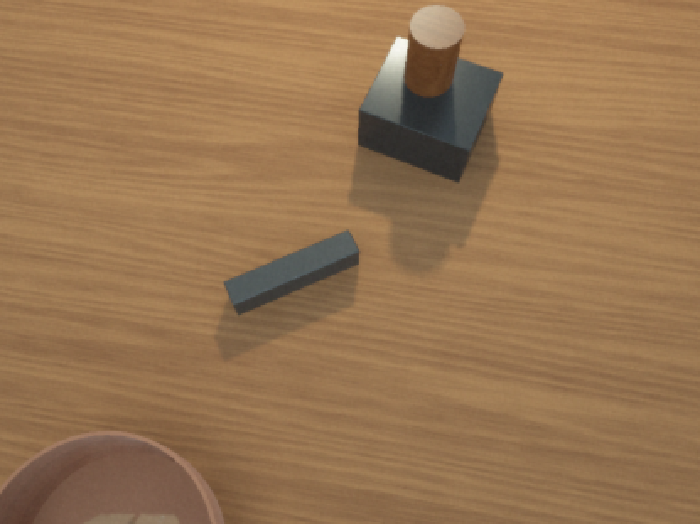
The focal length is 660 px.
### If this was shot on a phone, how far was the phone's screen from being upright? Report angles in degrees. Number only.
68

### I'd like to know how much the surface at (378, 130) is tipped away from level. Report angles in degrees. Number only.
90

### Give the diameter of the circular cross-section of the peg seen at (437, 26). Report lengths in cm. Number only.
2.7

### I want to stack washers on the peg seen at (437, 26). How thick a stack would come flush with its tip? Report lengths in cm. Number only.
3.9

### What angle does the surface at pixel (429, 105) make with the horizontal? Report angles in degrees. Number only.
2

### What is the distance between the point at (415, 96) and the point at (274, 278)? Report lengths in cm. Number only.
12.6

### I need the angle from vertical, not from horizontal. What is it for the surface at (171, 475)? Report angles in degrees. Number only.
90

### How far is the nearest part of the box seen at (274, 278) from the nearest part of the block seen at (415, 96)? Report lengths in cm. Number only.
6.0

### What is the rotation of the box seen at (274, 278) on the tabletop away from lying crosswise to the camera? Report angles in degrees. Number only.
25

